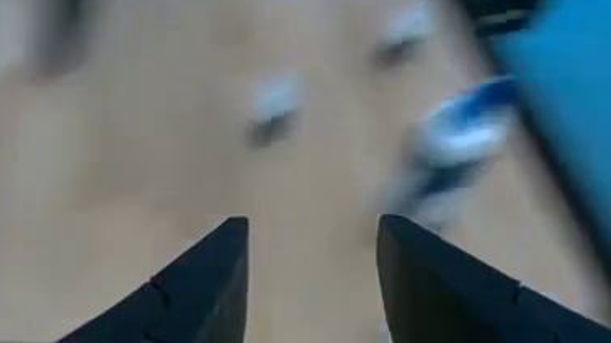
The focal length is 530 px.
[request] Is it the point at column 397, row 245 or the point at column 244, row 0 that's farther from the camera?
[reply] The point at column 244, row 0, it's more distant.
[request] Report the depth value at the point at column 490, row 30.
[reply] Roughly 43.0 centimetres.
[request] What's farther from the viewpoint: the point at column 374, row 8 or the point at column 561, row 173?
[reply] Looks like the point at column 374, row 8.
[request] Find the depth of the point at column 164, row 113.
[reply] Roughly 34.5 centimetres from the viewpoint.
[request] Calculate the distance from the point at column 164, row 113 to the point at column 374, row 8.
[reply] Looks like 19.7 centimetres.
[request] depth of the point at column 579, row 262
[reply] Estimated at 33.1 centimetres.
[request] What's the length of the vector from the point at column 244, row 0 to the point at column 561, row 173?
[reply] Around 26.0 centimetres.
